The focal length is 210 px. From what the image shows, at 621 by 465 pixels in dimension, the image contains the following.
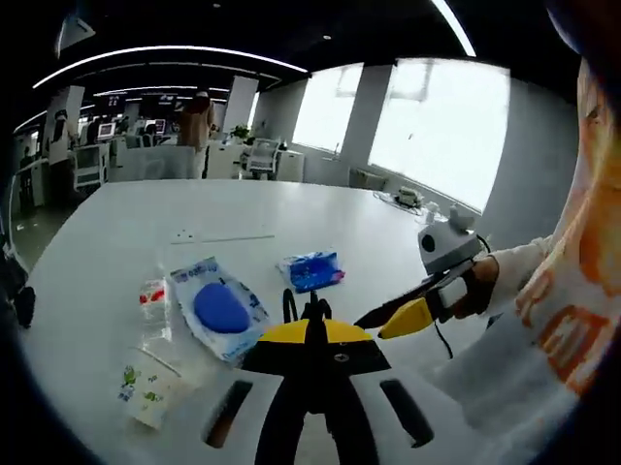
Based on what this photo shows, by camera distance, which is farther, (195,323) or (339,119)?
(339,119)

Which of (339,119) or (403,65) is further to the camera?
(339,119)

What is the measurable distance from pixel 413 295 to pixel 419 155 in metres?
2.47

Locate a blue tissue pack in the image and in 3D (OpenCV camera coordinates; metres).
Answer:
[311,270], at (-0.010, 0.086, 0.432)

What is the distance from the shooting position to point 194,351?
0.21 meters

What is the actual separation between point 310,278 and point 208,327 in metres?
0.23

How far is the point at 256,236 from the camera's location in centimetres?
53.2

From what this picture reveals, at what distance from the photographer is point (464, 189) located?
5.850 feet

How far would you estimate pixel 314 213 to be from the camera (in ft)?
2.63

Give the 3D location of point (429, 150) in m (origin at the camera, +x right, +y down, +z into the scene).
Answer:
(1.350, -0.957, 2.062)

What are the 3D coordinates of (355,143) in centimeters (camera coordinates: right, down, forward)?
(59.5, -132.9, 291.7)

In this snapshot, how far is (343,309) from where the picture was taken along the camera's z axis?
364 millimetres

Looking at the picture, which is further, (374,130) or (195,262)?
(374,130)

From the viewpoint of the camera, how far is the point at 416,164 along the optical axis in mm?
2221

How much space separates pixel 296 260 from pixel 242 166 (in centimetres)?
307.0

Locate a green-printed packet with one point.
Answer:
[146, 385]

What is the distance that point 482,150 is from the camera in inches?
60.33

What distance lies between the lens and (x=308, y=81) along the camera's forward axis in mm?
3755

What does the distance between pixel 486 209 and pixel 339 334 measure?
86.74 inches
